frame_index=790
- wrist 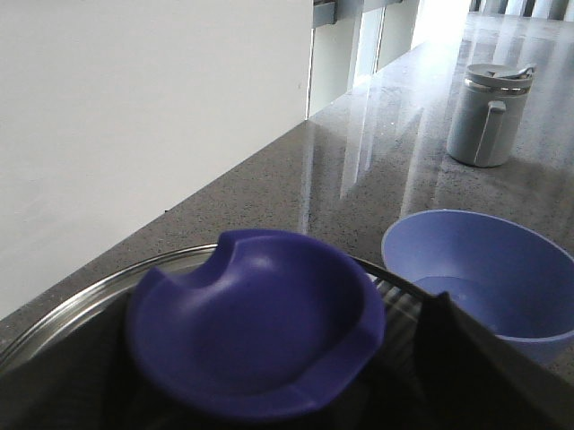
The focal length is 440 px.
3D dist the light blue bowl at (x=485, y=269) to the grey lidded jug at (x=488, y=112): 0.257 m.
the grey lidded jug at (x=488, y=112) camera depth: 0.564 m.
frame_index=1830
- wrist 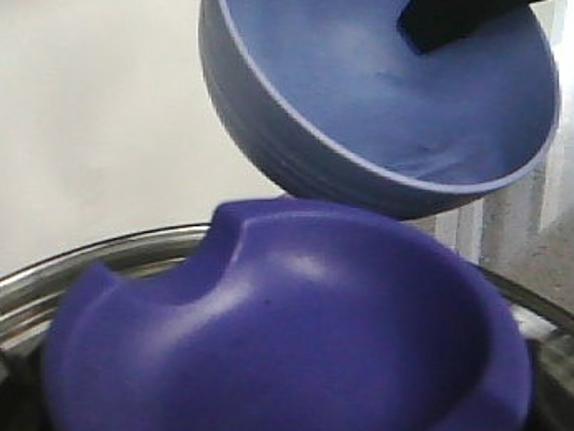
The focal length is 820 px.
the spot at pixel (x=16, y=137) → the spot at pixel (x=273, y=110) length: 0.309 m.
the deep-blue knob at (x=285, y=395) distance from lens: 0.091 m.
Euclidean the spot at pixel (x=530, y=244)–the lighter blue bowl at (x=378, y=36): 0.376 m.
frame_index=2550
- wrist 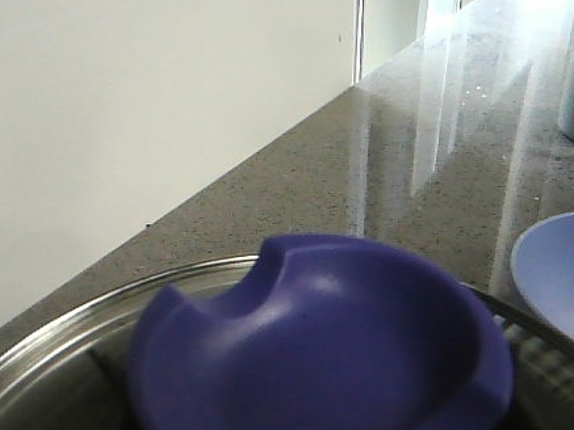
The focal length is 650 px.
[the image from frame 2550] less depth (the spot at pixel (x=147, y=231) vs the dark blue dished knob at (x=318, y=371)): The dark blue dished knob at (x=318, y=371).
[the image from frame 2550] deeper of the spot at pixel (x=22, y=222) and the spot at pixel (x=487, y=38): The spot at pixel (x=487, y=38).
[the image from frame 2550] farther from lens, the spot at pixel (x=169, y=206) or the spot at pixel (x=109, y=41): The spot at pixel (x=169, y=206).
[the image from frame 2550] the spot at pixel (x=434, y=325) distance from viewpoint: 0.101 m.
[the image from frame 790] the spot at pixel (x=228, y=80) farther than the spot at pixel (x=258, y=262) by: 0.388 m.
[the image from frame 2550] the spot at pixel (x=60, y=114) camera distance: 0.394 m.
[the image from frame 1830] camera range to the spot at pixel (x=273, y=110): 0.252 m.
